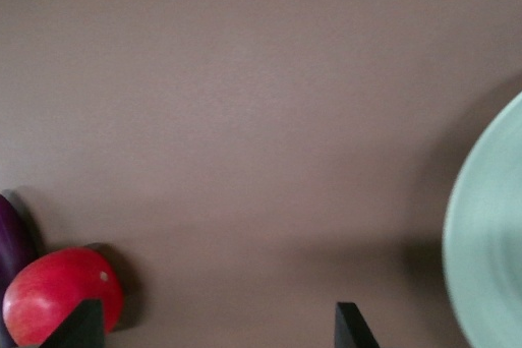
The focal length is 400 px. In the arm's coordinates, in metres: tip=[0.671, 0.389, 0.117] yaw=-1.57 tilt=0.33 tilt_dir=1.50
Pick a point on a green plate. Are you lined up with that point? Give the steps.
Green plate: at (507, 235)
Going straight down, the gripper lands at: (285, 236)
Error right in the image ≈ 0.133 m
Error up in the image ≈ 0.012 m
Image right, in the arm's axes = (cos(yaw), sin(yaw)) = (cos(-1.57), sin(-1.57)) = (0.001, -1.000)
Image up, in the arm's axes = (-sin(yaw), cos(yaw)) = (1.000, 0.001)
Move = error right × image right + error up × image up = 0.133 × (0.001, -1.000) + 0.012 × (1.000, 0.001) = (0.012, -0.133) m
New position = tip + move = (0.671, 0.389) + (0.012, -0.133) = (0.683, 0.256) m
Distance to move = √(0.012² + (-0.133)²) = 0.134 m
Lined up (within 0.02 m)? 0.134 ≥ 0.02, so no
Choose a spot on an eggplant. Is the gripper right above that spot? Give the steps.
Eggplant: at (5, 248)
Going straight down, the gripper lands at: (285, 236)
Error right in the image ≈ -0.228 m
Error up in the image ≈ -0.020 m
Image right, in the arm's axes = (cos(yaw), sin(yaw)) = (cos(-1.57), sin(-1.57)) = (0.001, -1.000)
Image up, in the arm's axes = (-sin(yaw), cos(yaw)) = (1.000, 0.001)
Move = error right × image right + error up × image up = -0.228 × (0.001, -1.000) + (-0.020) × (1.000, 0.001) = (-0.020, 0.228) m
New position = tip + move = (0.671, 0.389) + (-0.020, 0.228) = (0.651, 0.617) m
Distance to move = √((-0.020)² + 0.228²) = 0.229 m
Lined up (within 0.02 m)? 0.229 ≥ 0.02, so no
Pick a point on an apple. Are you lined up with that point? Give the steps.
Apple: at (68, 276)
Going straight down, the gripper lands at: (285, 236)
Error right in the image ≈ -0.143 m
Error up in the image ≈ -0.025 m
Image right, in the arm's axes = (cos(yaw), sin(yaw)) = (cos(-1.57), sin(-1.57)) = (0.001, -1.000)
Image up, in the arm's axes = (-sin(yaw), cos(yaw)) = (1.000, 0.001)
Move = error right × image right + error up × image up = -0.143 × (0.001, -1.000) + (-0.025) × (1.000, 0.001) = (-0.025, 0.143) m
New position = tip + move = (0.671, 0.389) + (-0.025, 0.143) = (0.646, 0.532) m
Distance to move = √((-0.025)² + 0.143²) = 0.145 m
Lined up (within 0.02 m)? 0.145 ≥ 0.02, so no
